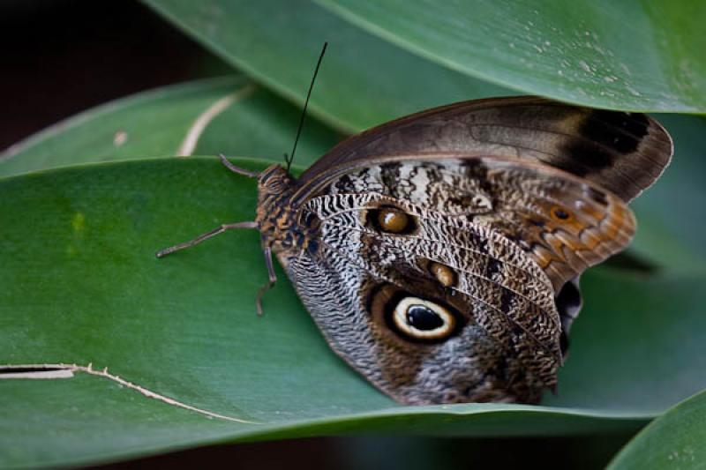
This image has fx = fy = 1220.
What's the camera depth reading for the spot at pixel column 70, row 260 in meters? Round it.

0.21

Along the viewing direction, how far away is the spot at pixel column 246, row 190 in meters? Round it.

0.22

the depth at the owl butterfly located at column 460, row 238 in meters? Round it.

0.22

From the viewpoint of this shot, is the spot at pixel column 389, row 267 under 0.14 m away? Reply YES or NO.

NO

